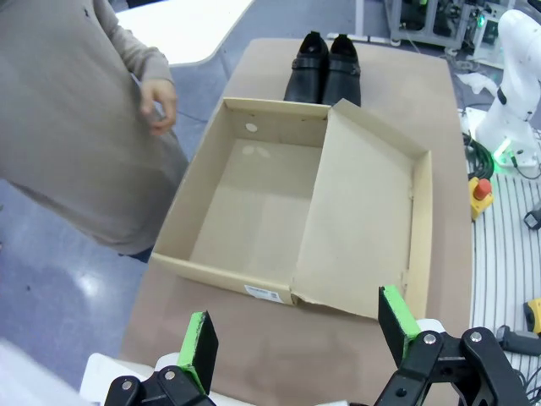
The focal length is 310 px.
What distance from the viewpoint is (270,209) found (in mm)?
577

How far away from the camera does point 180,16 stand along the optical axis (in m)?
1.054

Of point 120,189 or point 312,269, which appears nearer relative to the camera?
point 312,269

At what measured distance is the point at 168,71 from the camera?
55.2cm

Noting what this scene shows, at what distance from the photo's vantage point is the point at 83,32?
15.17 inches

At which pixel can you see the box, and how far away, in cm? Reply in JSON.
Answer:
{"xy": [262, 203], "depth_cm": 58.5}

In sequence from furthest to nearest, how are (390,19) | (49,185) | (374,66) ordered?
(390,19)
(374,66)
(49,185)

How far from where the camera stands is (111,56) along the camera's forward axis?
47.0 cm

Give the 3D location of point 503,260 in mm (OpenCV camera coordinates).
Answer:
(560, 129, 585)

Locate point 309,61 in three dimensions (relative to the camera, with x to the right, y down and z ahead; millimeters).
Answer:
(87, -327, 632)

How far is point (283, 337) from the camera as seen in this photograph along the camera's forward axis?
47.1 centimetres

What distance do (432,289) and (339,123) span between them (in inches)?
13.03

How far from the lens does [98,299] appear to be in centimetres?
153.8

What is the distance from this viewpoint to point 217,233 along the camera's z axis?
568 mm

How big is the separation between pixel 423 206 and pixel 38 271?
226.8 cm

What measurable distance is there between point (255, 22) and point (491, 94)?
2054mm

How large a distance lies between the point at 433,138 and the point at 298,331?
1.628ft

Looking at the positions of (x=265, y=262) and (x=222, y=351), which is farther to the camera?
(x=265, y=262)
